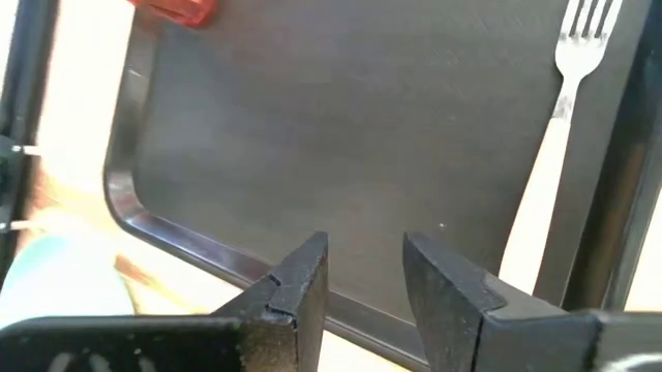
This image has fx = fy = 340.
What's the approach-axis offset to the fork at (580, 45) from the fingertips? 4.7 inches
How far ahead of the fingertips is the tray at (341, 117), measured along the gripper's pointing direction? 6.8 inches
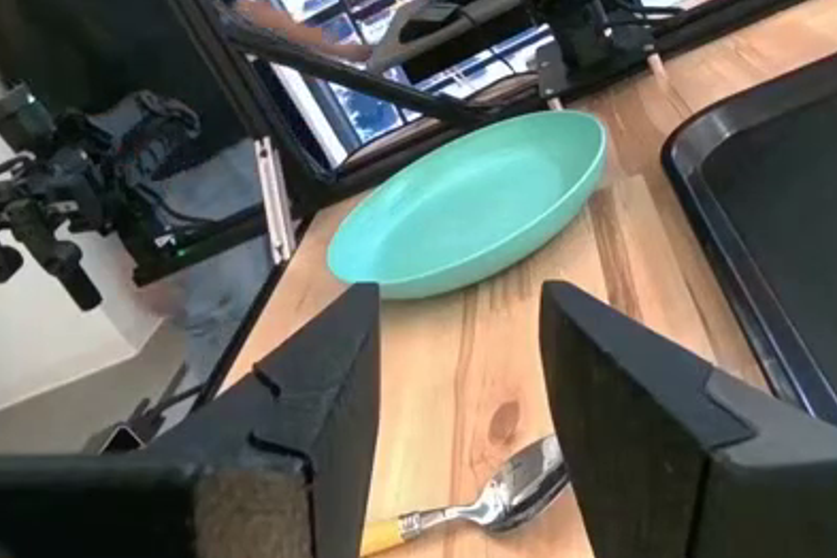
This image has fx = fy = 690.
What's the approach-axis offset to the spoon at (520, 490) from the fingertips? 5.7 inches
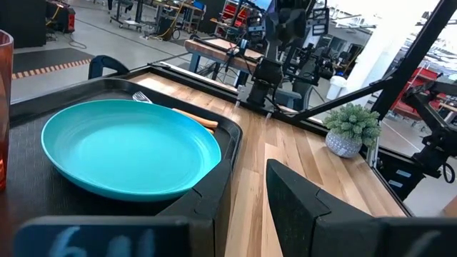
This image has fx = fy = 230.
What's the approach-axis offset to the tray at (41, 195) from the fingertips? 4.8 inches
